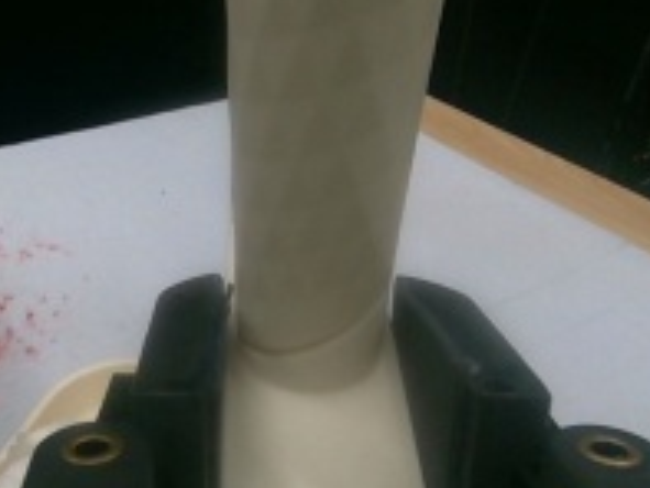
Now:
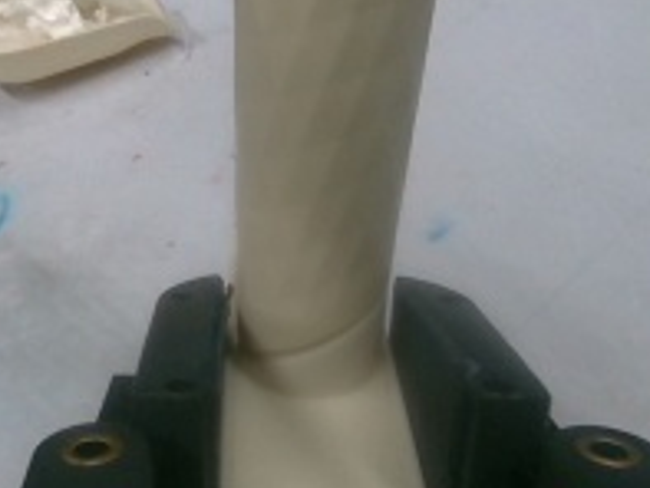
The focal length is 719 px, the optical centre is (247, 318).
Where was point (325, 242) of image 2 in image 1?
moved
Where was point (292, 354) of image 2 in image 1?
moved
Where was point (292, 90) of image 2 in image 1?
moved
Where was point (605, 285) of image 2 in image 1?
out of view
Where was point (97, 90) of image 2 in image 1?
hidden
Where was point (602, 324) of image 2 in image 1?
out of view
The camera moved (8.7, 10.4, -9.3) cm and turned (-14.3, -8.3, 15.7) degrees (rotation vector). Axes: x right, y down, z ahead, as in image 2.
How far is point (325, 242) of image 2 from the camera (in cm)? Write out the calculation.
In image 1: it moved, so can't triangulate
Depth ~ 8.8 cm
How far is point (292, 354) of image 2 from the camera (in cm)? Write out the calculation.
In image 1: it moved, so can't triangulate
Depth ~ 9.8 cm
